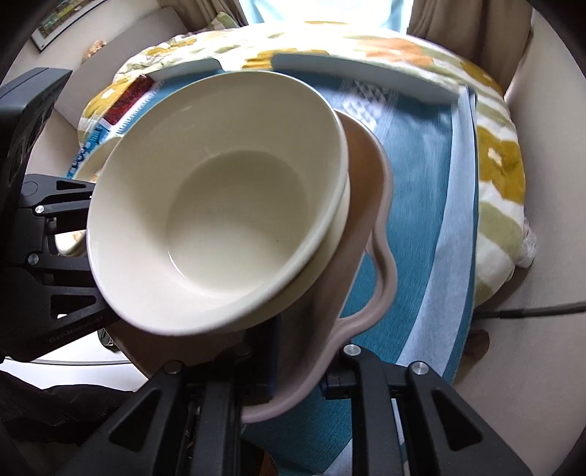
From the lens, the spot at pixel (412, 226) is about 6 inches away.
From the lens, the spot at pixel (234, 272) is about 4 inches away.
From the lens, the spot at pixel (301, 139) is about 4 inches away.
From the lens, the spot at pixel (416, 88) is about 7 inches away.
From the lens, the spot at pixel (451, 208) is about 5 inches away.
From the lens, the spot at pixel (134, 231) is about 4 inches away.
